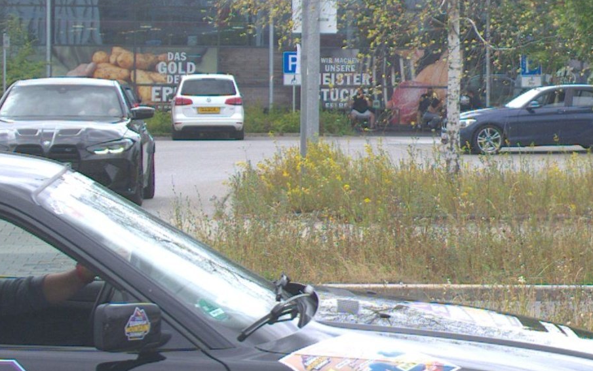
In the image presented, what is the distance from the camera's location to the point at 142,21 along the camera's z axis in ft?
227

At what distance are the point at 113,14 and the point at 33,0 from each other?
95.5 inches

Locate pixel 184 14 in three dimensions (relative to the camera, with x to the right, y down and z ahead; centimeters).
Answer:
(-345, -521, 6924)

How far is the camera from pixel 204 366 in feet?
19.4

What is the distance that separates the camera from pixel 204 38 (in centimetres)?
6924

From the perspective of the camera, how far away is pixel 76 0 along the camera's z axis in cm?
6893

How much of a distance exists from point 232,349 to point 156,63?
63564 mm

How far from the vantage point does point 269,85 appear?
69554mm

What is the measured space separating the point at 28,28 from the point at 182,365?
209 ft

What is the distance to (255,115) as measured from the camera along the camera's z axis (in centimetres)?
5784

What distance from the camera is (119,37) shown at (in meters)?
69.1

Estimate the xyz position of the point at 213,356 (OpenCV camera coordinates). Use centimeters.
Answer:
(-22, 45, 594)

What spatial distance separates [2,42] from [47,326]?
209 feet

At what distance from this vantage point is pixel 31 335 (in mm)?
5804

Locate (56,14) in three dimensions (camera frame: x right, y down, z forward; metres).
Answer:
(-7.33, -5.19, 68.89)

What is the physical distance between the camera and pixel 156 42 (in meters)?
69.2
